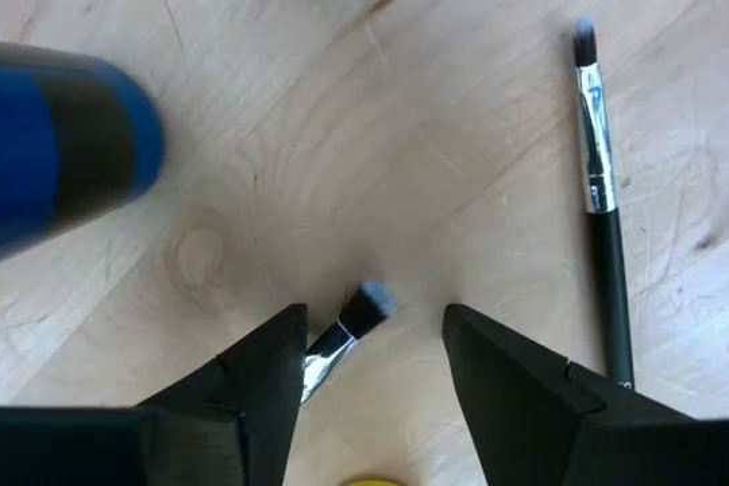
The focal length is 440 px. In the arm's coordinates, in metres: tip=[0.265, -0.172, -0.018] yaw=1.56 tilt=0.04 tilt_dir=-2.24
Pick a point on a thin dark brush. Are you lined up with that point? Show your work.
Thin dark brush: pixel (357, 313)
Where the gripper would land: (376, 323)
Error right in the image ≈ -0.005 m
Error up in the image ≈ 0.005 m
Image right, in the arm's axes = (cos(yaw), sin(yaw)) = (cos(1.56), sin(1.56)) = (0.011, 1.000)
Image up, in the arm's axes = (-sin(yaw), cos(yaw)) = (-1.000, 0.011)
Move = error right × image right + error up × image up = -0.005 × (0.011, 1.000) + 0.005 × (-1.000, 0.011) = (-0.005, -0.005) m
New position = tip + move = (0.265, -0.172) + (-0.005, -0.005) = (0.260, -0.177) m
Distance to move = √((-0.005)² + (-0.005)²) = 0.007 m
Lined up (within 0.02 m)? 0.007 < 0.02, so yes
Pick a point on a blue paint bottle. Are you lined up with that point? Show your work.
Blue paint bottle: pixel (15, 142)
Where the gripper would land: (376, 323)
Error right in the image ≈ -0.049 m
Error up in the image ≈ 0.048 m
Image right, in the arm's axes = (cos(yaw), sin(yaw)) = (cos(1.56), sin(1.56)) = (0.011, 1.000)
Image up, in the arm's axes = (-sin(yaw), cos(yaw)) = (-1.000, 0.011)
Move = error right × image right + error up × image up = -0.049 × (0.011, 1.000) + 0.048 × (-1.000, 0.011) = (-0.049, -0.048) m
New position = tip + move = (0.265, -0.172) + (-0.049, -0.048) = (0.216, -0.220) m
Distance to move = √((-0.049)² + (-0.048)²) = 0.069 m
Lined up (within 0.02 m)? 0.069 ≥ 0.02, so no
